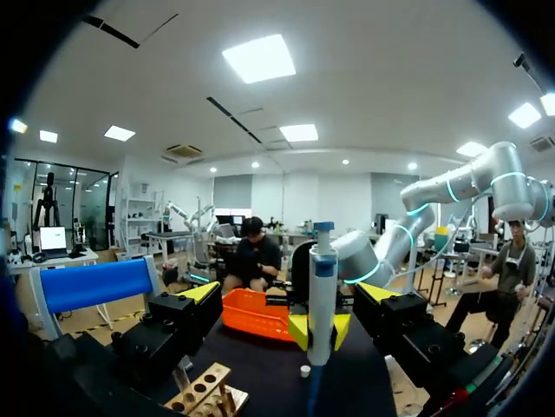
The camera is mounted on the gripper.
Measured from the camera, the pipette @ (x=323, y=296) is 14 cm away.
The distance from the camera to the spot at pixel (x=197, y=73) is 135 cm.
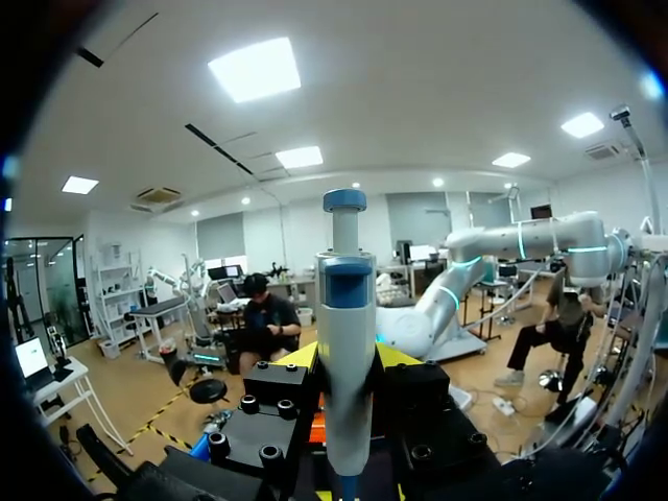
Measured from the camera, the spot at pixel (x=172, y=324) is 385 cm away.
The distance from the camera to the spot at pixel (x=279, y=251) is 531 cm.
